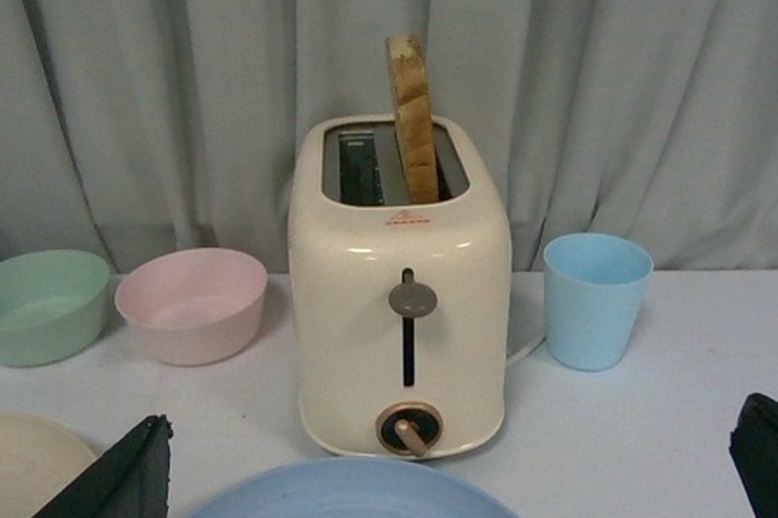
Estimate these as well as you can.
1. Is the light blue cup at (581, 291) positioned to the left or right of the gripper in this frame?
right
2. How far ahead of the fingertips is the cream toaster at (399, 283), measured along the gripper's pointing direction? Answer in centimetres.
23.0 cm
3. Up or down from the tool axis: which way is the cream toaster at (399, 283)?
down
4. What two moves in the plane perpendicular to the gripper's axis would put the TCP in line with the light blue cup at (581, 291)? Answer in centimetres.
13.6 cm right, 18.2 cm down
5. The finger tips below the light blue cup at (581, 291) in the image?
yes
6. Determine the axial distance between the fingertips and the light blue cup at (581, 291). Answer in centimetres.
32.3 cm
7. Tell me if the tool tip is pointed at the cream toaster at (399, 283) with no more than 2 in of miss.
no
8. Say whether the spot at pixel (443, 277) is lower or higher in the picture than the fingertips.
higher
